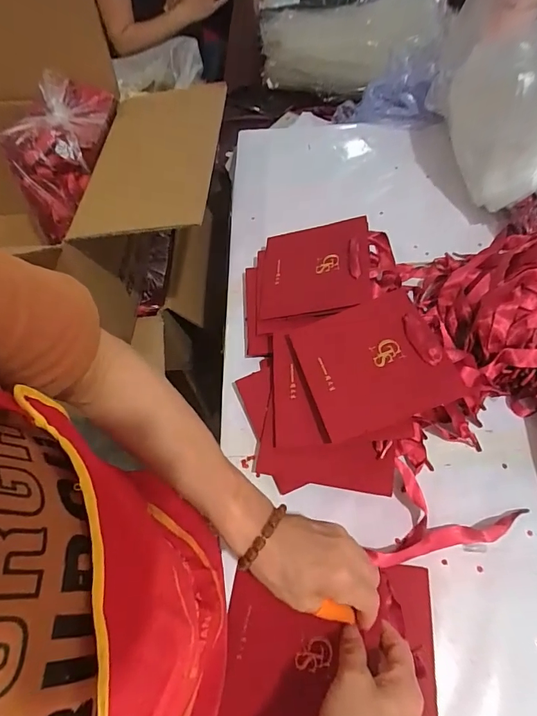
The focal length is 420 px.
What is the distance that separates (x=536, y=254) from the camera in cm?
47.4

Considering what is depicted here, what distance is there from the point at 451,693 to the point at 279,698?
0.145 metres

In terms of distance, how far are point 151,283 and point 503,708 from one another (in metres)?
0.795

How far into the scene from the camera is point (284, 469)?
0.440 m

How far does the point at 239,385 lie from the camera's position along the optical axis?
49.4 cm

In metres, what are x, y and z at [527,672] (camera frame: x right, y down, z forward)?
(0.221, 0.268, 0.355)

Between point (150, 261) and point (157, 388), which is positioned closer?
point (157, 388)

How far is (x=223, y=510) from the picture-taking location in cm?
31.9

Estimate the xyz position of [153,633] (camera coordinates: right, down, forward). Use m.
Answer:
(-0.056, 0.134, 0.203)

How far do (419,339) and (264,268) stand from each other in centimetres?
24.0

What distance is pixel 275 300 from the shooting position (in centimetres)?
53.5

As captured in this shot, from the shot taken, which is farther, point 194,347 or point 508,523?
point 194,347

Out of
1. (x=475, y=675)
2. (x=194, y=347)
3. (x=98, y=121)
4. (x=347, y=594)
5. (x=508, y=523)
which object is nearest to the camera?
(x=347, y=594)

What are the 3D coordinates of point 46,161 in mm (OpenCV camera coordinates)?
(-339, -301, 639)

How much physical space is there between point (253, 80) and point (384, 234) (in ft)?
2.743

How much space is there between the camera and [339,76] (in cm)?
93.4

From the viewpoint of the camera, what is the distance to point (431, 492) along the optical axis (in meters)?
0.431

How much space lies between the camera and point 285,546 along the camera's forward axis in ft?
1.027

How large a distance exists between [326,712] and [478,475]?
0.271 meters

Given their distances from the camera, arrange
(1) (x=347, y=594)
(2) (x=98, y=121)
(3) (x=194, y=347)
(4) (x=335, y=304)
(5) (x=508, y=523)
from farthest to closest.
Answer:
1. (3) (x=194, y=347)
2. (2) (x=98, y=121)
3. (4) (x=335, y=304)
4. (5) (x=508, y=523)
5. (1) (x=347, y=594)

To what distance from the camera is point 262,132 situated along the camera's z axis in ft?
2.596

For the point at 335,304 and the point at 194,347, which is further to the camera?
the point at 194,347
